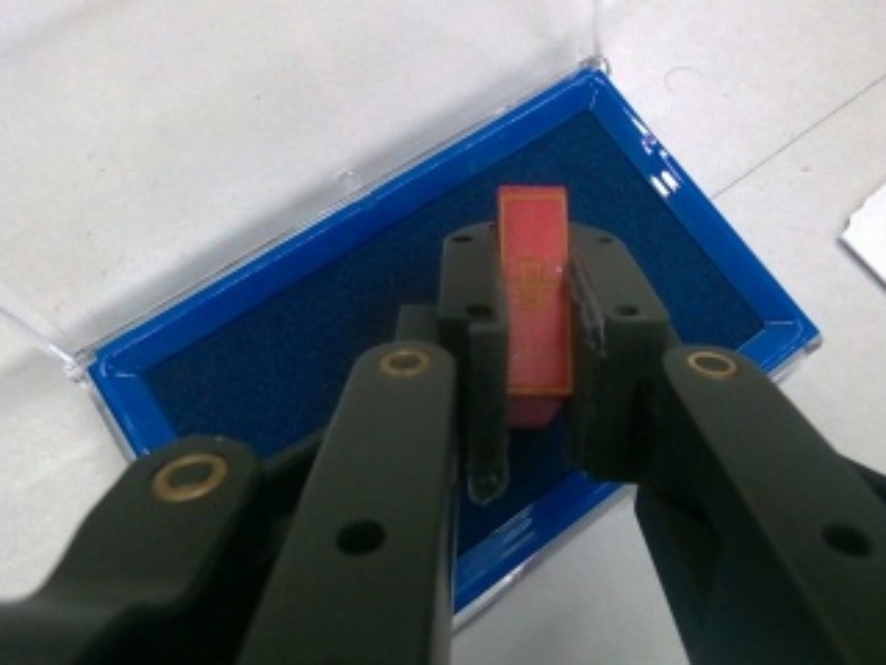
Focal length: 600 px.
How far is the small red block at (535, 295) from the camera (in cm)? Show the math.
Actual size ≈ 3.8 cm
Edges: (531, 185), (540, 396)
Size in the image = √((540 − 531)² + (396 − 185)²) = 211 px
Distance = focal length × actual size ÷ size in the image = 600 × 3.8 ÷ 211 = 10.8 cm
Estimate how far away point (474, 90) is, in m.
0.160
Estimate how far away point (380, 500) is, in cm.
5.8
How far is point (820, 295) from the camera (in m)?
0.151
